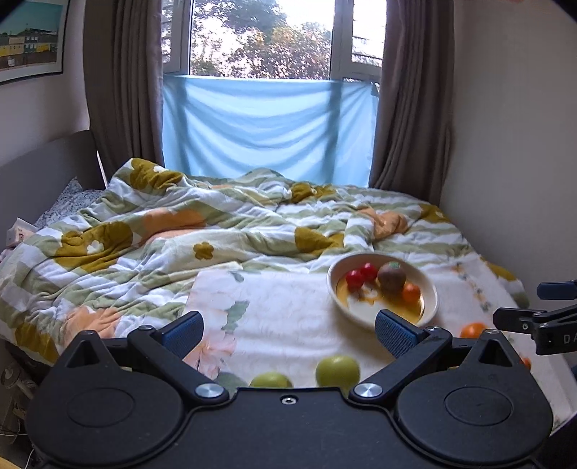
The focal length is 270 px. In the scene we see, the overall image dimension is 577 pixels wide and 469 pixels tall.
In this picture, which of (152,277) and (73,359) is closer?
(73,359)

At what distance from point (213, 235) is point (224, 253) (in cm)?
8.1

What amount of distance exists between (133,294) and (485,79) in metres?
1.644

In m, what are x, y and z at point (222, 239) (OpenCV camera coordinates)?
(-0.208, -0.041, 0.822)

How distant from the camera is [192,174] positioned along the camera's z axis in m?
1.542

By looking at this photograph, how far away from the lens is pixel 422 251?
89.9 centimetres

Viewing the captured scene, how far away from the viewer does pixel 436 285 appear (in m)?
0.468

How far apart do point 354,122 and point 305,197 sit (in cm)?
63.9

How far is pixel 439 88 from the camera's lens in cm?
111.0

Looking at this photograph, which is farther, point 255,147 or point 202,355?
point 255,147

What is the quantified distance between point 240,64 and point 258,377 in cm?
154.7

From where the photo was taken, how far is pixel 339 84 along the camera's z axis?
1293 mm

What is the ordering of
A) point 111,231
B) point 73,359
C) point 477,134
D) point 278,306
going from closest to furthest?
1. point 73,359
2. point 278,306
3. point 111,231
4. point 477,134

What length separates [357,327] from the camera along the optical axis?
1.252 feet

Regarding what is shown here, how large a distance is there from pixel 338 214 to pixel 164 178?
28.34 inches

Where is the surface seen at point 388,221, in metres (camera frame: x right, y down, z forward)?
(0.392, -0.122, 1.014)

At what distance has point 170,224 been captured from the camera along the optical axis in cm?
87.2

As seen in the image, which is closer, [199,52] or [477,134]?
[477,134]

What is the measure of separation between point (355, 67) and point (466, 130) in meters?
0.712

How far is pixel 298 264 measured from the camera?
2.635 ft

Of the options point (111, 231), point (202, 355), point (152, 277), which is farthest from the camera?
point (111, 231)

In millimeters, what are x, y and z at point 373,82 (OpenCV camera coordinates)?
(487, -985, 1288)

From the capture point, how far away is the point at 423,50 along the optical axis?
1.004 metres
